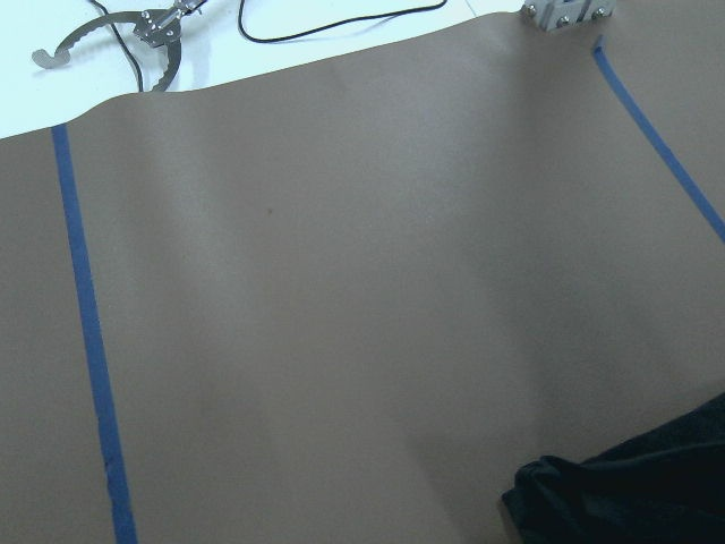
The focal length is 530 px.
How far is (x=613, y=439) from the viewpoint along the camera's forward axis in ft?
0.947

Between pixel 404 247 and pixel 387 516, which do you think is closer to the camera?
pixel 387 516

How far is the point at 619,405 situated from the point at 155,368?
0.864ft

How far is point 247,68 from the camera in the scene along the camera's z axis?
538 millimetres

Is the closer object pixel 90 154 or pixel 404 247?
pixel 404 247

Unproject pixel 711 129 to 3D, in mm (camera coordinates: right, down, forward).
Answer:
(257, -107, 386)

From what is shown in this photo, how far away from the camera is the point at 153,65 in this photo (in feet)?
1.755

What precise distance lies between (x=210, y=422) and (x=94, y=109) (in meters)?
0.239

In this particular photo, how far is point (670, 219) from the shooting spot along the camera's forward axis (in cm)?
35.2

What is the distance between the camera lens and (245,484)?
0.275 meters

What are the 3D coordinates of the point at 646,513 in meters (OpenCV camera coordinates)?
(0.147, 0.124, 0.272)

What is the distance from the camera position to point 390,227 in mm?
343

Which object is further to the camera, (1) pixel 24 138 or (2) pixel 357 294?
(1) pixel 24 138

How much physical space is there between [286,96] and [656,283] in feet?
0.928

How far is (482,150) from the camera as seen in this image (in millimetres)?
372

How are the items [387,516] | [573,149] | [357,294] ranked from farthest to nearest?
[573,149]
[357,294]
[387,516]

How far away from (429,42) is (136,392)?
0.328 meters

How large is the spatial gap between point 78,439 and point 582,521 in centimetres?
26.8

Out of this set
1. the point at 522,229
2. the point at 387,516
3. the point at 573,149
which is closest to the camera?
the point at 387,516

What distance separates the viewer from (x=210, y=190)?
35.1cm

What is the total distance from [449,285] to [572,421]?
0.104 m

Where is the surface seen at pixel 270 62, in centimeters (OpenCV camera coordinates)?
(-9.6, -21.9, 54.3)

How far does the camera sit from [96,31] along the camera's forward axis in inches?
21.71
